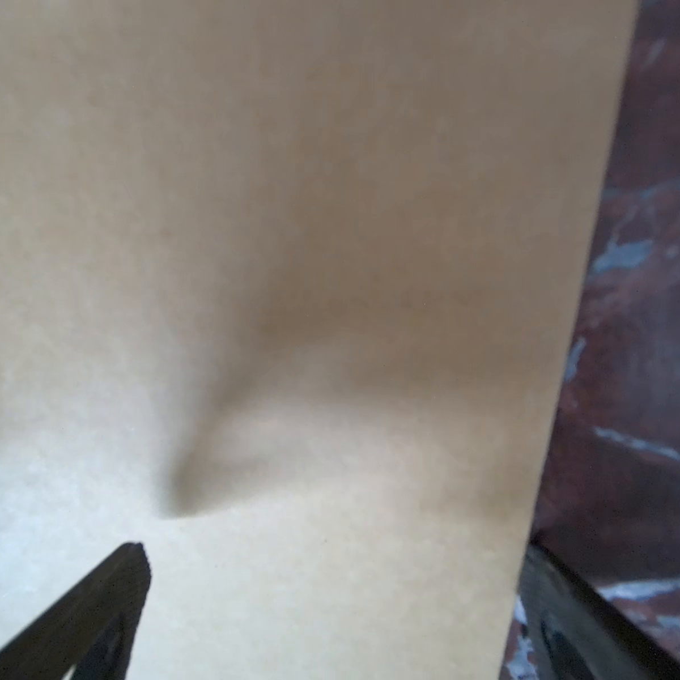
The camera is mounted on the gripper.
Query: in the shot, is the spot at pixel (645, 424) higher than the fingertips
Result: Yes.
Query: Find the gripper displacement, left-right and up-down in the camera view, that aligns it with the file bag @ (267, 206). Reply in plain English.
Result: That's 1.2 cm to the left and 7.7 cm up.
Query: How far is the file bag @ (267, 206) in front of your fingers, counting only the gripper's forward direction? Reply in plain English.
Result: Something like 1.1 cm.
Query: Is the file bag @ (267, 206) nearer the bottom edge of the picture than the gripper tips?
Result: No.
